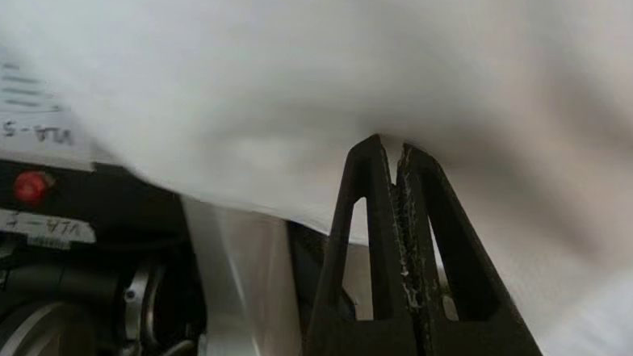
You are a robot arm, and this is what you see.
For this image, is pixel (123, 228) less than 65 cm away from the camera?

yes

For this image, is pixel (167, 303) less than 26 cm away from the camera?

no

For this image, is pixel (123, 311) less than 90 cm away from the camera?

yes

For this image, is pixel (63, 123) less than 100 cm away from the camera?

yes

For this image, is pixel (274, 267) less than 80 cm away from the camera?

yes

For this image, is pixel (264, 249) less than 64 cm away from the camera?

yes

